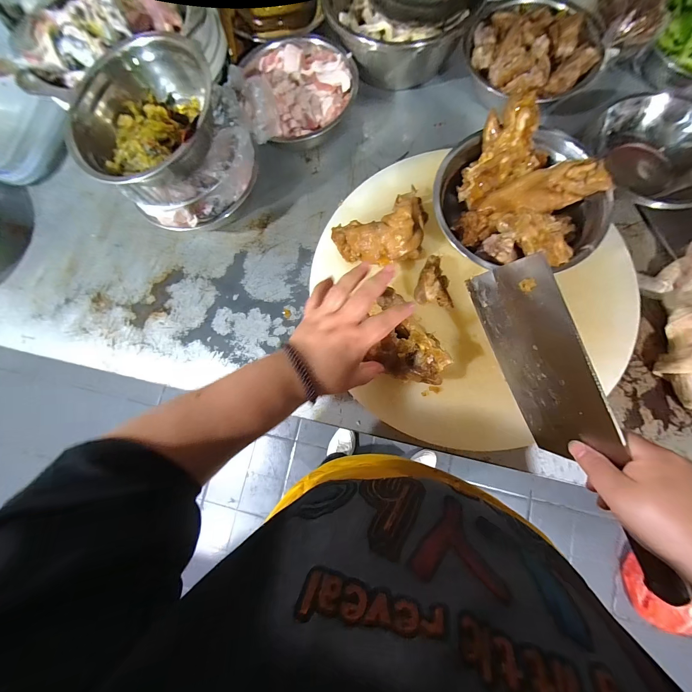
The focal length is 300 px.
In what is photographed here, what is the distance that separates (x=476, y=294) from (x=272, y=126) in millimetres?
401

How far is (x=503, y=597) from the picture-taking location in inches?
6.95

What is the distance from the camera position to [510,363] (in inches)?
12.59

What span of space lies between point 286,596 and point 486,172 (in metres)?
0.469

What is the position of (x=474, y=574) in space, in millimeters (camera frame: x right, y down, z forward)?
(79, 141, 188)

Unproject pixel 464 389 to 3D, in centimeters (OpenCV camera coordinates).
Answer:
(14.9, 5.4, 38.1)

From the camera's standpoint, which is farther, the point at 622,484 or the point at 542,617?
the point at 622,484

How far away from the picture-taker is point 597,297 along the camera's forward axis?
416 millimetres

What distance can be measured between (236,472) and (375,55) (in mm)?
1298

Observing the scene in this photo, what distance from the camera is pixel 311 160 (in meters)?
0.517

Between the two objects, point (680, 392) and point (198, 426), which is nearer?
point (198, 426)

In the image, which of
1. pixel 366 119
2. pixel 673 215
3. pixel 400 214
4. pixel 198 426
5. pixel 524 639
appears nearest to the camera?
pixel 524 639

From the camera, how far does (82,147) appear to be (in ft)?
1.245

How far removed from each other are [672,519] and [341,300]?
0.993 feet

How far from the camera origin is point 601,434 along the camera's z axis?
0.260 metres

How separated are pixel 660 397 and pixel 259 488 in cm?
117.0

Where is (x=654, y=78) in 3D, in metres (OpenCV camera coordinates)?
(0.499, -0.432, 0.489)

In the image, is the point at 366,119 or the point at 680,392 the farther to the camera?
the point at 366,119

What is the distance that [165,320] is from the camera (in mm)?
476

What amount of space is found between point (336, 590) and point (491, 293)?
0.902ft

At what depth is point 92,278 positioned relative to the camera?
49.4cm

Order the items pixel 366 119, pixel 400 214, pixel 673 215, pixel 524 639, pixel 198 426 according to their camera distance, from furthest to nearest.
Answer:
1. pixel 366 119
2. pixel 673 215
3. pixel 400 214
4. pixel 198 426
5. pixel 524 639

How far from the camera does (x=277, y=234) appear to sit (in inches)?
19.43
